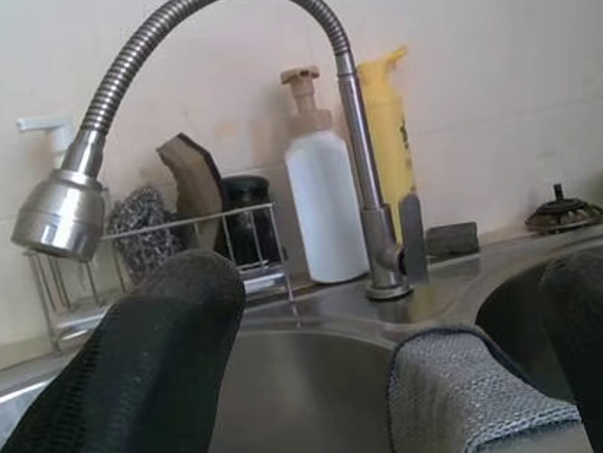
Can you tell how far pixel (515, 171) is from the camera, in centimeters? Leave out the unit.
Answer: 56.6
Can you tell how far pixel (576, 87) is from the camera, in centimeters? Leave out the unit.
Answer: 56.2
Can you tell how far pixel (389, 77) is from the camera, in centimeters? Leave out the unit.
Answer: 53.0
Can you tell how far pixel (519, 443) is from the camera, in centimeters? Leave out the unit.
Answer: 22.8
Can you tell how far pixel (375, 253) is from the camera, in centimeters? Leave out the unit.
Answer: 44.7
